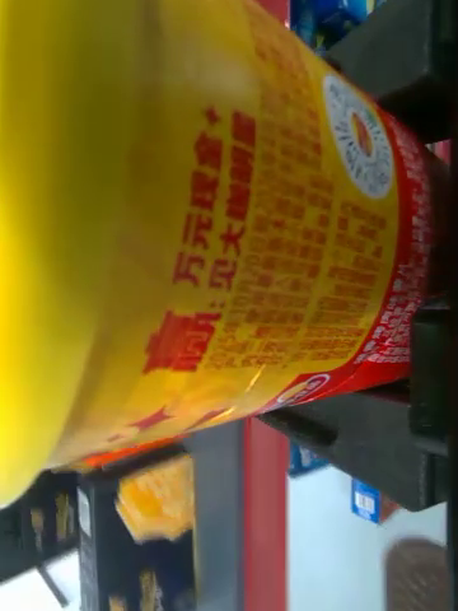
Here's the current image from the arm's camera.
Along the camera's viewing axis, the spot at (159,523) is 373 mm out.
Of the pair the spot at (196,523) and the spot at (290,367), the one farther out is the spot at (196,523).
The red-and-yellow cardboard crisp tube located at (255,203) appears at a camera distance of 52 mm.
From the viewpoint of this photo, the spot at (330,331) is 68 mm away.
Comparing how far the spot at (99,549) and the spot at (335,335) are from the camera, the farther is the spot at (99,549).
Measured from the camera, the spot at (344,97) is 68 mm away.
